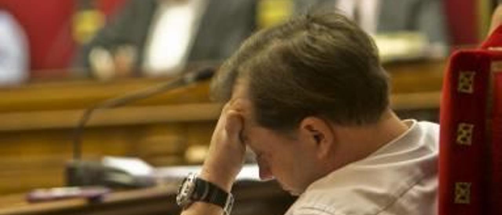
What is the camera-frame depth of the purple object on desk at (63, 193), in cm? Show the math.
Opposite edges: (27, 193), (109, 192)
True size across the view ≈ 21.4 cm
Size in pixels = √((109 - 27)² + (193 - 192)²) = 82 px
Focal length ≈ 2160 px
Depth = focal length · true size / size in pixels = 2160 · 21.4 / 82 = 563.7 cm
